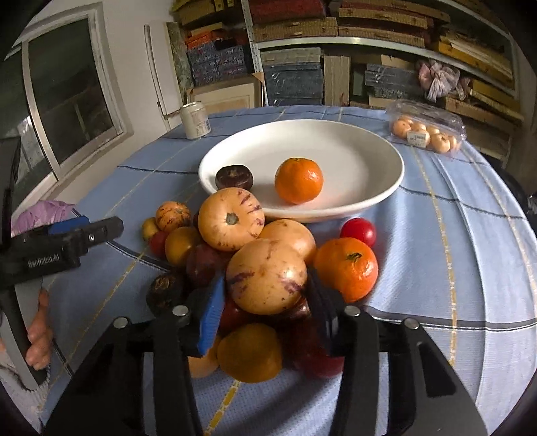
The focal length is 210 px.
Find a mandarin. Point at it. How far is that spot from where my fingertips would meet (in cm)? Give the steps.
Where the fingertips would meet: pixel (267, 277), depth ≈ 12.9 cm
Mandarin: pixel (299, 180), depth ≈ 18.0 cm
Forward = object depth - fingertip depth = 18.0 - 12.9 = 5.1 cm
Right of the fingertips ≈ 2.9 cm
Down from the fingertips ≈ -7.2 cm
Distance = √(forward² + right² + down²) = √(5.1² + 2.9² + (-7.2)²) = 9.3 cm
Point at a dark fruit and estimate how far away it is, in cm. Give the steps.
Pixel: (234, 177)
Edge pixels: (215, 176), (253, 178)
Apparent span = √((253 - 215)² + (178 - 176)²) = 38 px
Actual span ≈ 4.3 cm
Distance from the camera = focal length × actual span / apparent span = 210 × 4.3 / 38 = 23.8 cm
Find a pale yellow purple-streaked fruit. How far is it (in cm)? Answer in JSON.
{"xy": [267, 277], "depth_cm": 9.8}
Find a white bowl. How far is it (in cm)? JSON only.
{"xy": [369, 188], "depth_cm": 21.0}
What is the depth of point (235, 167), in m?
0.233
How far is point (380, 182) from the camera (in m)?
0.203
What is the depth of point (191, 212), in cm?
23.8
